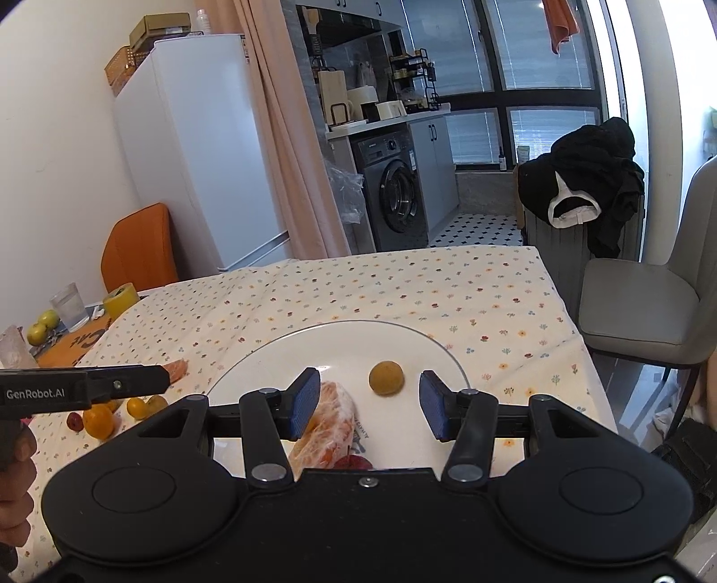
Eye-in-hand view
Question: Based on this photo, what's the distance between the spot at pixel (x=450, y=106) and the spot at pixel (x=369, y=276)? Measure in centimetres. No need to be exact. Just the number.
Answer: 249

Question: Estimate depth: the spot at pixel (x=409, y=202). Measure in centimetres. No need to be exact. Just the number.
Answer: 198

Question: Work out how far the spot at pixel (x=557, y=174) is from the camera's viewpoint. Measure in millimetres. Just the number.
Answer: 875

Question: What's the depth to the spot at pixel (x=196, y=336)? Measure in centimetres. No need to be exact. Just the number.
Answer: 41

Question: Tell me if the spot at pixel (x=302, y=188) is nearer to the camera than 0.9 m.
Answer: No

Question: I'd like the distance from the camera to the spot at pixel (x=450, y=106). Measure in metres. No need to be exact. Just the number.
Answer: 2.33

